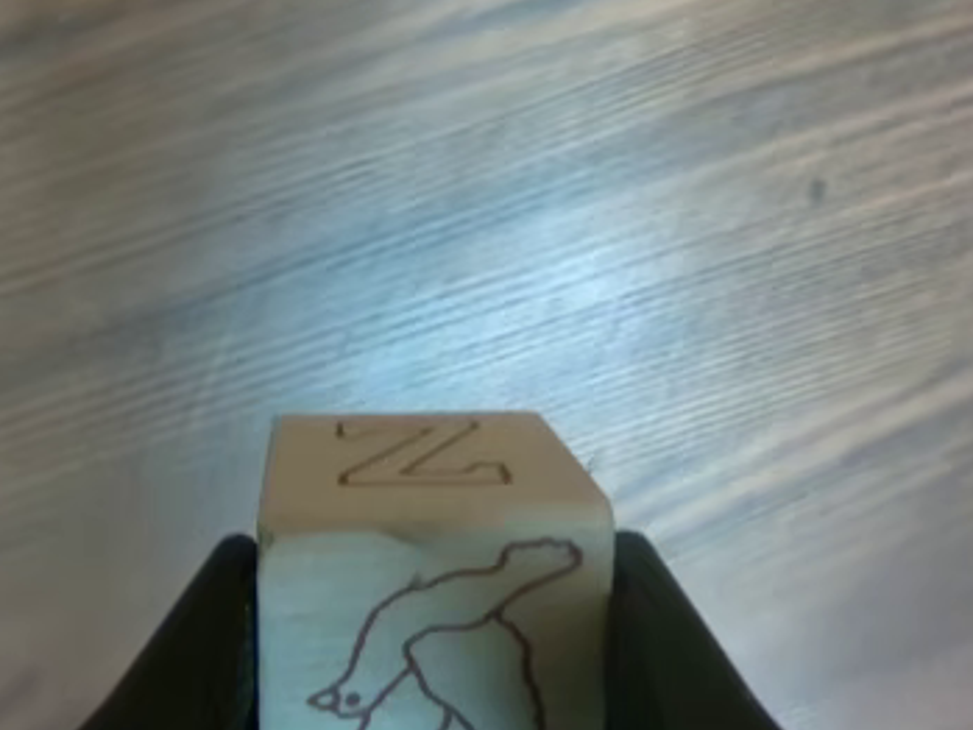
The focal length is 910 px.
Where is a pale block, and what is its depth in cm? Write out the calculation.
Pixel: (436, 519)
Edges: (257, 589), (609, 589)
Apparent span = 609 - 257 = 352 px
Actual span: about 3.3 cm
Depth = focal length * actual span / apparent span = 910 * 3.3 / 352 = 8.5 cm
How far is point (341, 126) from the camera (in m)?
0.178
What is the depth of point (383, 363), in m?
0.206
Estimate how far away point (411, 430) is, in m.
0.109
